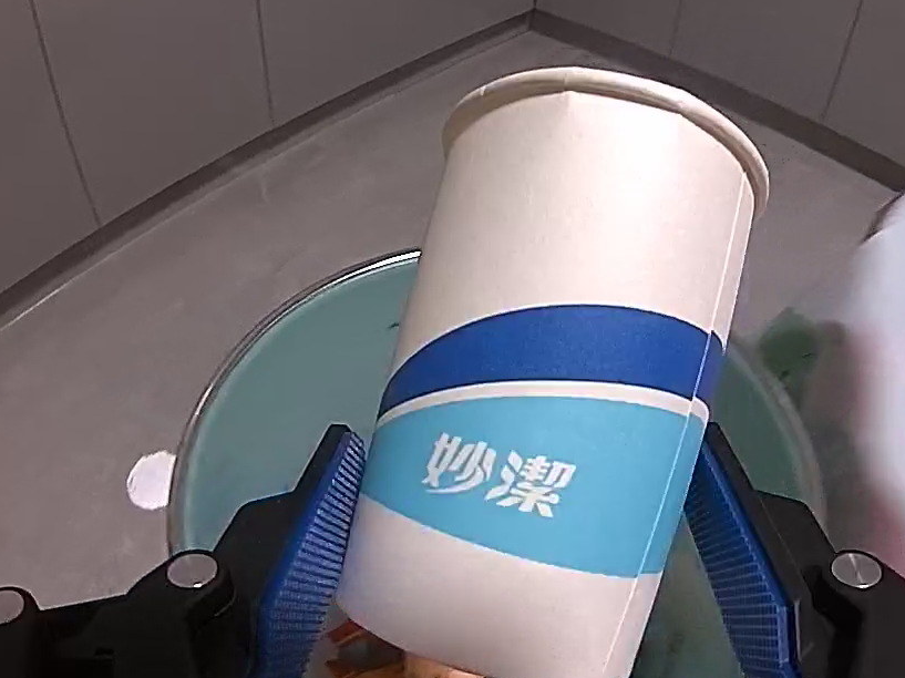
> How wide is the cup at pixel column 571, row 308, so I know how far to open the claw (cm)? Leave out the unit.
4.7
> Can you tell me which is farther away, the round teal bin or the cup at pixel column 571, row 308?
round teal bin
